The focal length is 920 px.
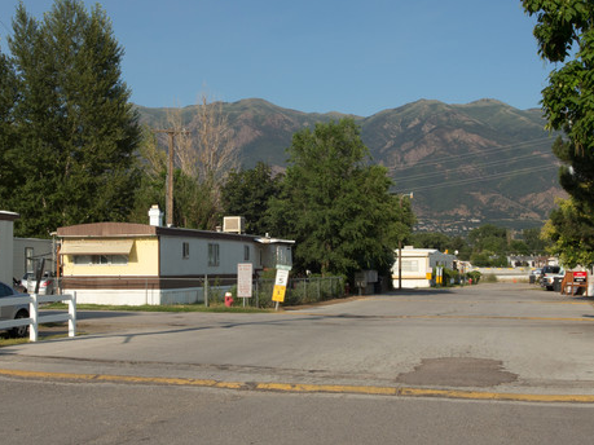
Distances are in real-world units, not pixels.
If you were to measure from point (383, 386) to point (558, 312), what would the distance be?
25.2 metres

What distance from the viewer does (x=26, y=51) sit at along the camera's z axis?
50881 mm

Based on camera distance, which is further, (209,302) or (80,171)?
(80,171)

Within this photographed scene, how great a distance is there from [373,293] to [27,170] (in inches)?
1127

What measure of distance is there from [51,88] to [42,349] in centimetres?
3628

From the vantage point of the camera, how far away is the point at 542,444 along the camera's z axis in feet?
30.1

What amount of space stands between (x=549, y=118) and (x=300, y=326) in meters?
8.63

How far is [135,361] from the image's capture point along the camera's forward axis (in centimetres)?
1564

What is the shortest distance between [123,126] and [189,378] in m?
39.8

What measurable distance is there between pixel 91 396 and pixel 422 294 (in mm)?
55517

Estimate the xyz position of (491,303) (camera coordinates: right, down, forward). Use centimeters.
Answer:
(945, 398, 4543)

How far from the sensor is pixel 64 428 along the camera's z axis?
30.7 feet

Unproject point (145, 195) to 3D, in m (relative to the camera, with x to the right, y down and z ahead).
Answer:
(-10.98, -1.90, 65.56)

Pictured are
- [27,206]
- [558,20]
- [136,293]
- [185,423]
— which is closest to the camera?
[185,423]

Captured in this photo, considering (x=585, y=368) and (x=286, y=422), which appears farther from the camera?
(x=585, y=368)

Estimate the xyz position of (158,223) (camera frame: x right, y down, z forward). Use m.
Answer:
(-6.43, 0.04, 41.99)

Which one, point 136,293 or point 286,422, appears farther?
point 136,293

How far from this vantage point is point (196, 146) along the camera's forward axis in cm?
6691

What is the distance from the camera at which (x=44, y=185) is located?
163ft

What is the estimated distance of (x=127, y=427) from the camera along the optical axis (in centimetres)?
949

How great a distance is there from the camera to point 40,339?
62.6 feet

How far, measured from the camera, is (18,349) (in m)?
16.9

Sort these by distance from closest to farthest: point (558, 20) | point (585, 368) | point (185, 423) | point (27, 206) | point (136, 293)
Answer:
point (185, 423)
point (585, 368)
point (558, 20)
point (136, 293)
point (27, 206)
